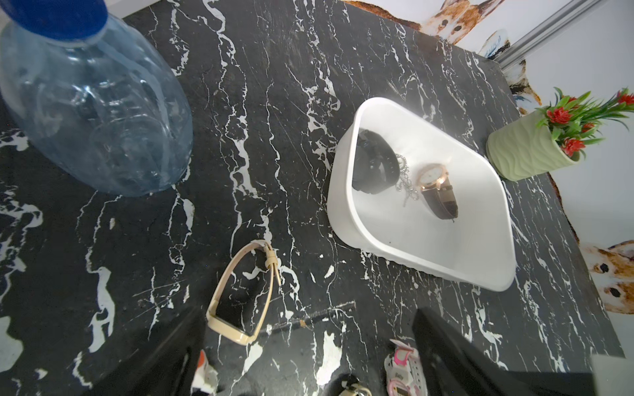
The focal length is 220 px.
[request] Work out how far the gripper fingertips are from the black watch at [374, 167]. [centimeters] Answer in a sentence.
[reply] Distance from the claw tips to the black watch at [374, 167] is estimated at 17.3 centimeters.
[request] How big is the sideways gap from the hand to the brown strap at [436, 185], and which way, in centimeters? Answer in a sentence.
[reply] Lining my fingers up with the brown strap at [436, 185] takes a sideways move of 17.0 centimeters to the right.
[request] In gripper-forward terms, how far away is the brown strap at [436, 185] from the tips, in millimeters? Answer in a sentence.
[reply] In the gripper's forward direction, the gap from the tips to the brown strap at [436, 185] measures 208 millimeters.
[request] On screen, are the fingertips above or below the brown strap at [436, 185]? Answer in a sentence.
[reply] The fingertips appear below the brown strap at [436, 185] in the photo.
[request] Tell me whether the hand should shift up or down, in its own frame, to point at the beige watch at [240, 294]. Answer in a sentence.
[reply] To aim directly at the beige watch at [240, 294], the end effector must shift, in its own frame, down.
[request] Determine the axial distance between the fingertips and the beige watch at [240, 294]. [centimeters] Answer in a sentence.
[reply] Depth-wise, along the approach, the beige watch at [240, 294] lies in front of the fingers by 7.4 centimeters.
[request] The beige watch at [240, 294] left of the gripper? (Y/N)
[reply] Y
